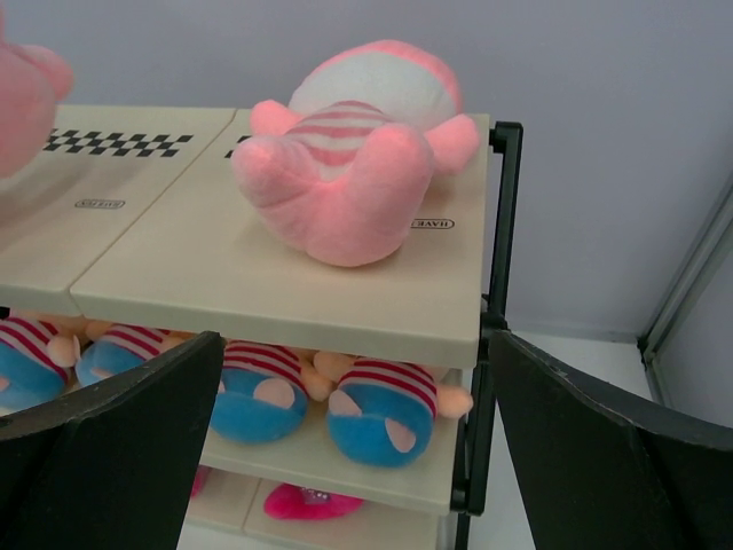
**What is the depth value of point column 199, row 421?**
Somewhere near 128 millimetres.

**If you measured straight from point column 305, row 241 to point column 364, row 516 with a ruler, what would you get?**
Just about 431 millimetres.

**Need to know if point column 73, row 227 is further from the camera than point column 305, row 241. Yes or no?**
Yes

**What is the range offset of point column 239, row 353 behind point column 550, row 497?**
That's about 276 millimetres.

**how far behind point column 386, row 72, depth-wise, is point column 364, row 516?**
276 millimetres.

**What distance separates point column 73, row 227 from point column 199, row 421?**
~243 millimetres

